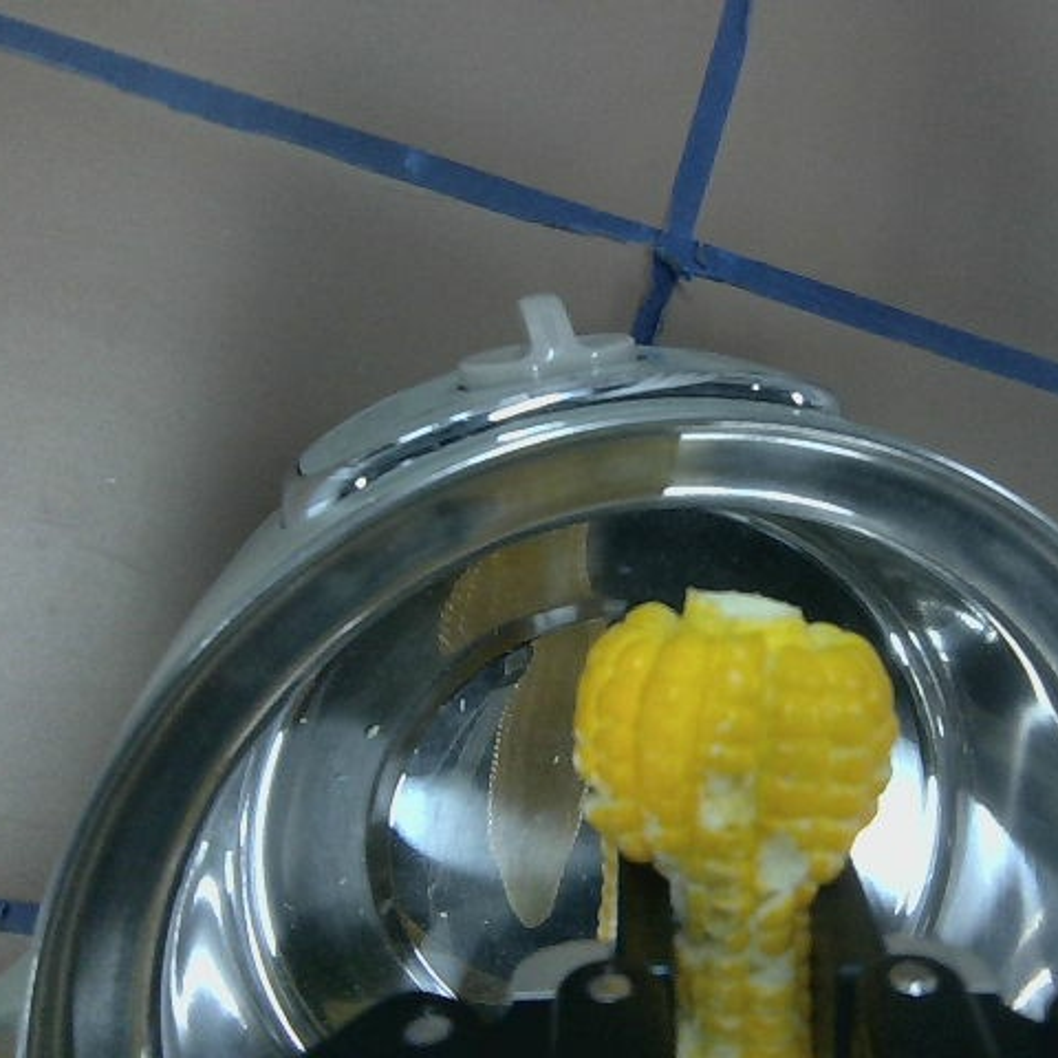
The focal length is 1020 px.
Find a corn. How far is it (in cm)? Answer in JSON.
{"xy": [735, 721], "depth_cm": 13.9}
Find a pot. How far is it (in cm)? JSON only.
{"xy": [331, 825], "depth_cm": 26.8}
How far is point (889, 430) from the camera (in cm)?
33.2
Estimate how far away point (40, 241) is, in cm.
27.2
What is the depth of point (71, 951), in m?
0.172
